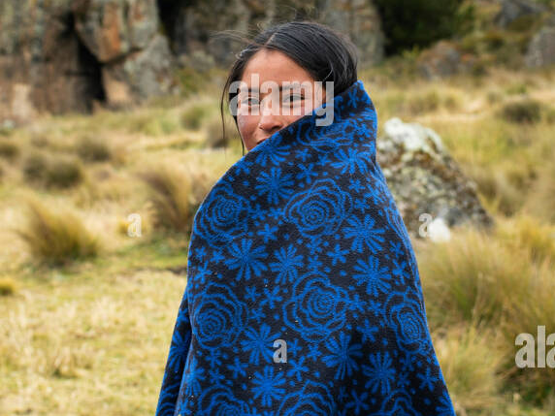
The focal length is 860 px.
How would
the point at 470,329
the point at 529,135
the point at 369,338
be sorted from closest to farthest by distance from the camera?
the point at 369,338 → the point at 470,329 → the point at 529,135

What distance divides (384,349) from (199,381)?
34 cm

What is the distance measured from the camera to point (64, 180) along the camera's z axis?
12.2m

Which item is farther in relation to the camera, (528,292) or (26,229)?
(26,229)

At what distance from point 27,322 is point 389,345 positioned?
4490 mm

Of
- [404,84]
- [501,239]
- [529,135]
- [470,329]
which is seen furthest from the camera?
[404,84]

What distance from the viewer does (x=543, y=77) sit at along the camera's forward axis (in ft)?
71.0

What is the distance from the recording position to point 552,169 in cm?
897

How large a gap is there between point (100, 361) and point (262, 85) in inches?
140

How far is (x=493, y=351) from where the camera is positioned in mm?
4542

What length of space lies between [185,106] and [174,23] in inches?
458

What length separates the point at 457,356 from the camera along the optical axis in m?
4.30

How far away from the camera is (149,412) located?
4175mm

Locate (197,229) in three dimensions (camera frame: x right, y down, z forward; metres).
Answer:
(-0.15, 0.04, 1.67)

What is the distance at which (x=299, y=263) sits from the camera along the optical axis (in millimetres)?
1583

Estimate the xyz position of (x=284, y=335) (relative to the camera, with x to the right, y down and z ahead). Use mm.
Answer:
(13, 226, 1560)

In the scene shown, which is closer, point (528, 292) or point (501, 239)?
point (528, 292)

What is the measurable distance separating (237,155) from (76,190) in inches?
85.4

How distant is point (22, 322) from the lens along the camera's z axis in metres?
5.61

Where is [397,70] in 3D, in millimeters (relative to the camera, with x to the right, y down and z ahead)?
(3679, -4230, 26181)

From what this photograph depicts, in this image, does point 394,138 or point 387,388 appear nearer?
point 387,388

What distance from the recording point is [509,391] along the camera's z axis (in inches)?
174

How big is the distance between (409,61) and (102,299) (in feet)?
71.8
